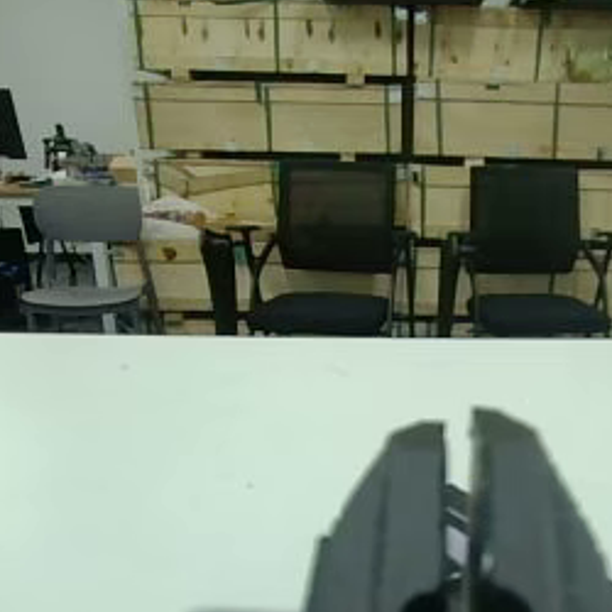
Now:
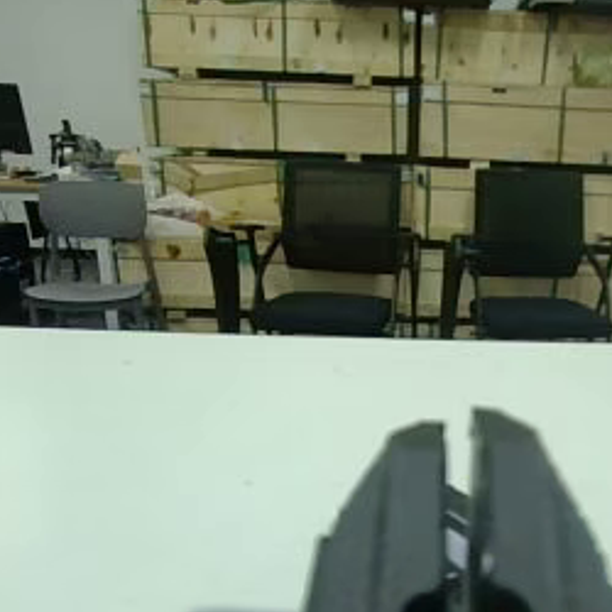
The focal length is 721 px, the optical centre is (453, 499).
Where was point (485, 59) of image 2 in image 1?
[478, 56]
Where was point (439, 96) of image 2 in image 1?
[432, 94]
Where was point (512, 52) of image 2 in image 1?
[505, 49]
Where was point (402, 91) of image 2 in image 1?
[395, 90]
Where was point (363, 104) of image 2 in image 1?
[356, 103]
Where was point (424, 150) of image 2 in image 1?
[419, 148]
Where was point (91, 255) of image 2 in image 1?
[87, 259]
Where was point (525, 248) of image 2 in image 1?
[521, 245]
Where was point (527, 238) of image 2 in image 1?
[523, 235]
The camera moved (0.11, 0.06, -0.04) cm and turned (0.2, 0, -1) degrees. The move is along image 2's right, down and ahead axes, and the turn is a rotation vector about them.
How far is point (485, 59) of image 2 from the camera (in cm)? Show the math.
Match in image 1: (478, 56)
Lens distortion: small
Without the rotation = (478, 56) rotated by (-0.2, 0, 1) degrees = (486, 60)
Parallax in x = 486 − 485 = 1 px, too small to triangulate
Estimated depth ≈ 322.6 cm
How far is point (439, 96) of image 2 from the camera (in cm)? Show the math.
Match in image 1: (432, 94)
Lens distortion: small
Without the rotation = (432, 94) rotated by (-0.2, 0, 1) degrees = (439, 97)
Parallax in y = 97 − 96 = 1 px, too small to triangulate
Estimated depth ≈ 325.7 cm
